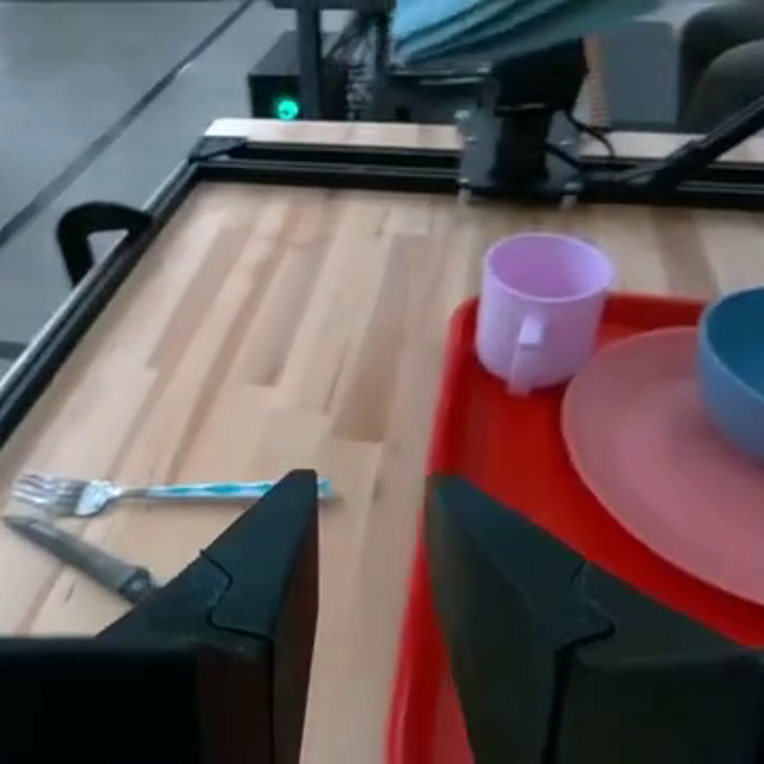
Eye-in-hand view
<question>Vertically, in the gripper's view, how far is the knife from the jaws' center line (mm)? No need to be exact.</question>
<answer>Down by 193 mm</answer>
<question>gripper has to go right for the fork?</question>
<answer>No</answer>
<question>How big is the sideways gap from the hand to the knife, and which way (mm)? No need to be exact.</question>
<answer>Left by 129 mm</answer>
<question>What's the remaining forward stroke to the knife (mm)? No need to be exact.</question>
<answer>Approx. 254 mm</answer>
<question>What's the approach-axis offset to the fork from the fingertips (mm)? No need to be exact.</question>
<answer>Approx. 317 mm</answer>
